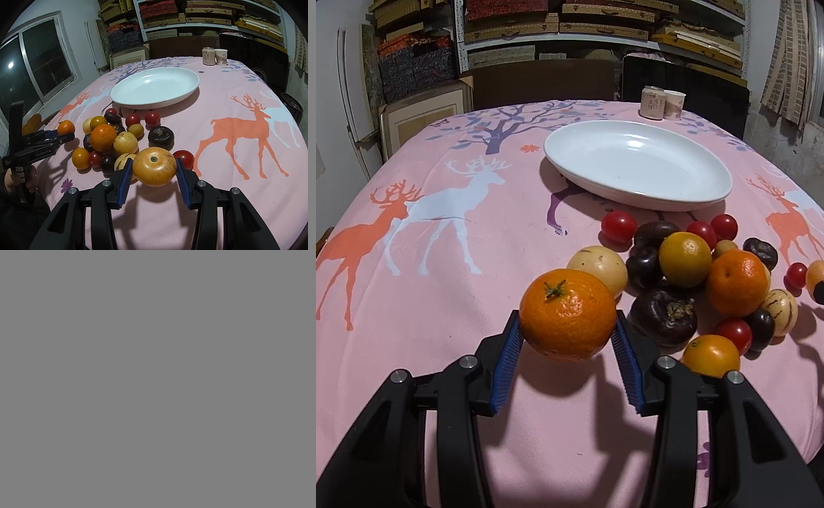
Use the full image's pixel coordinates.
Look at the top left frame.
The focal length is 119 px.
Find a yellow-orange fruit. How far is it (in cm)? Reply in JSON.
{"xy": [154, 166], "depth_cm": 10.8}
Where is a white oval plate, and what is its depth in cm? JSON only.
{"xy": [185, 96], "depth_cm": 24.0}
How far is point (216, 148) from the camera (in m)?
0.166
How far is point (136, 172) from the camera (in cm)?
10.9
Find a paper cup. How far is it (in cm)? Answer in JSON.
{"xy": [221, 57], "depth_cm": 42.3}
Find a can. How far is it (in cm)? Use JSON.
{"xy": [208, 56], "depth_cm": 44.1}
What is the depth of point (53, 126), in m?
0.323
